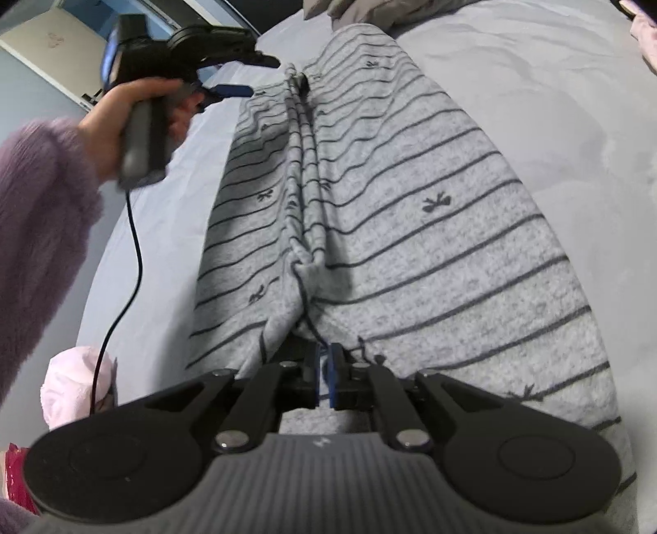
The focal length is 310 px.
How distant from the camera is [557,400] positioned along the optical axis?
96 millimetres

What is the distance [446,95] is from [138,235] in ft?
2.155

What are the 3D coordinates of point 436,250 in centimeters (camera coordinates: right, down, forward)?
(6.3, -1.5, 16.6)

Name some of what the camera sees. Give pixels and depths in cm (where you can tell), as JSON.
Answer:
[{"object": "grey striped pants", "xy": [411, 230], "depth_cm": 18.1}, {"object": "fuzzy purple sleeve", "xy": [37, 214]}, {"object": "pink garment", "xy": [76, 382], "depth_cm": 30.4}, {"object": "black cable", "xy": [137, 248]}]

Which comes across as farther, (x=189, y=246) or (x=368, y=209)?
(x=189, y=246)

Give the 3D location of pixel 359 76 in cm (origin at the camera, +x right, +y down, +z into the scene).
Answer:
(4.0, -23.2, 30.1)

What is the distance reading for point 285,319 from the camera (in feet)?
0.561

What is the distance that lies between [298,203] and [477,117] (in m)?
0.167

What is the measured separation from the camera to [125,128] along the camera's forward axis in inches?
7.85

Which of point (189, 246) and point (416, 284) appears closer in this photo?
point (416, 284)

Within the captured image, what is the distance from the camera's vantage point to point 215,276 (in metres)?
0.254

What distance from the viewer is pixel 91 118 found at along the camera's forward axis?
17.6cm

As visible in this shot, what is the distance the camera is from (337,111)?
0.297 meters

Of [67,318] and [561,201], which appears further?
[67,318]

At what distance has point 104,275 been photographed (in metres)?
0.707

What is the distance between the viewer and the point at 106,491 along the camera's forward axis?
33 mm

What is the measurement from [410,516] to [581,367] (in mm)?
117

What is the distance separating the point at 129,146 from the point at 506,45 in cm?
40.4
